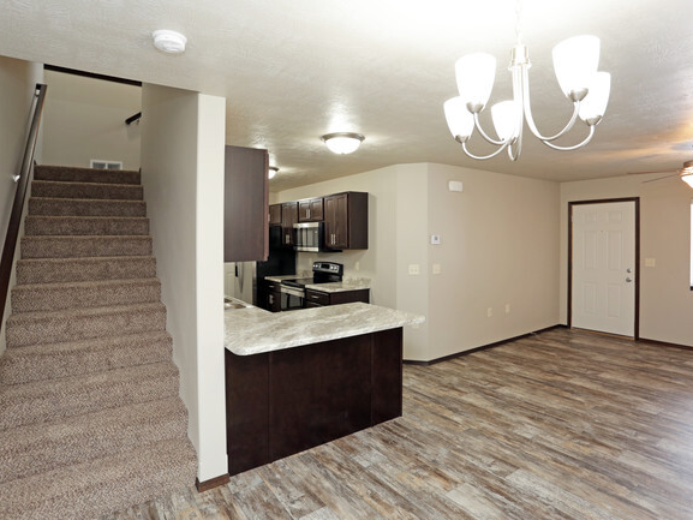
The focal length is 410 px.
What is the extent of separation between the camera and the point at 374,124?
3.21m

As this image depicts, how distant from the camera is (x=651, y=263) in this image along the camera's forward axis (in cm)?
585

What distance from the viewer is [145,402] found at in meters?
2.71

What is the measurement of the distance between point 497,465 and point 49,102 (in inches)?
264

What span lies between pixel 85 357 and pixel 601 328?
22.3 feet

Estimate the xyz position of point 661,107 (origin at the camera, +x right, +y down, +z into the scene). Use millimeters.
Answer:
(2131, -1035, 2827)

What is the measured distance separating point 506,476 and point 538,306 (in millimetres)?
4298

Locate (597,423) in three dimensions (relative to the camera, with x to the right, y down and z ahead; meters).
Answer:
(2.06, 1.34, 3.41)

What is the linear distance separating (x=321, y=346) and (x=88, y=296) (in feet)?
5.99

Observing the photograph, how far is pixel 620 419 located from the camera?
3472mm

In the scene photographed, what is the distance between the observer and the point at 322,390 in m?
3.05

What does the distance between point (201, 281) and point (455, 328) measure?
3674mm

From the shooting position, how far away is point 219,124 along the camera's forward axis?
99.1 inches

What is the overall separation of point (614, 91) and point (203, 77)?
243 centimetres

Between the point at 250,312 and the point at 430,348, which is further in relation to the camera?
the point at 430,348

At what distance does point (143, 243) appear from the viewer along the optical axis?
144 inches

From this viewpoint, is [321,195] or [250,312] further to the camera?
[321,195]

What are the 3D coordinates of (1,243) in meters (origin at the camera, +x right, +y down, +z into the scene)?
(-2.14, -0.10, 2.48)

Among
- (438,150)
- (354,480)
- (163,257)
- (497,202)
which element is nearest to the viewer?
(354,480)

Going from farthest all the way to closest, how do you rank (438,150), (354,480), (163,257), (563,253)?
1. (563,253)
2. (438,150)
3. (163,257)
4. (354,480)

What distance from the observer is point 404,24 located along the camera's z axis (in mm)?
1684

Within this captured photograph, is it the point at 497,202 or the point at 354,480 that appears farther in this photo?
the point at 497,202

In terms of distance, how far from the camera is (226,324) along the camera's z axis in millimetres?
2947
